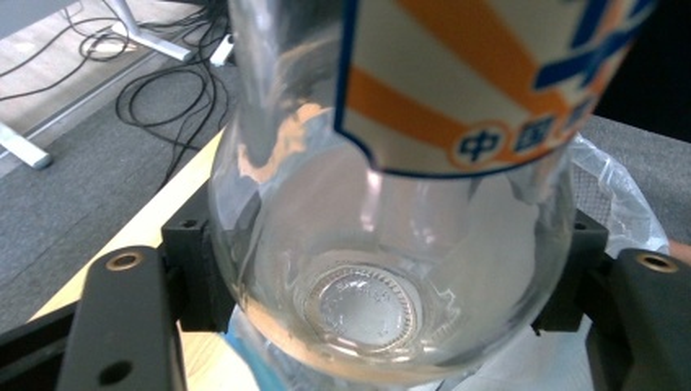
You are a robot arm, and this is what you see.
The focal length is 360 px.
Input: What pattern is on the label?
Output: Orange and cream diagonal stripes
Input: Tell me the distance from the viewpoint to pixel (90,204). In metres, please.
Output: The depth is 1.28 m.
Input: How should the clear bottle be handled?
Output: Grip it firmly but gently, since it looks like glass and could break if dropped.
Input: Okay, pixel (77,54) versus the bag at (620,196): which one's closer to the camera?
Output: The bag at (620,196) is closer.
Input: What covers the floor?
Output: Grey carpet
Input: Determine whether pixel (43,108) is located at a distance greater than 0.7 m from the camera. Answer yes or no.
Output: Yes.
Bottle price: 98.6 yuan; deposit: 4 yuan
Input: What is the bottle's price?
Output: 98.6 yuan
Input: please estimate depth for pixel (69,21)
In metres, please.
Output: It's 1.89 m away.
